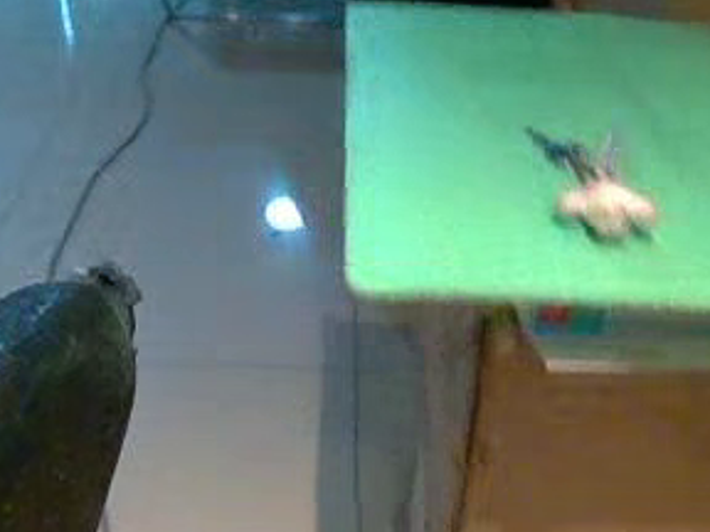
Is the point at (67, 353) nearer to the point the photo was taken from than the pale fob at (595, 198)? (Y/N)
Y.
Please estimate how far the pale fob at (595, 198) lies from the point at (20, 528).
About 503mm.
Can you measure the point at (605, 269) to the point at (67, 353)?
About 467mm.
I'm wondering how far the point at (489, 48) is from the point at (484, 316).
About 297mm.
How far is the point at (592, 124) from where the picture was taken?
About 684mm.
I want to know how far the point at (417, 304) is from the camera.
About 496mm.
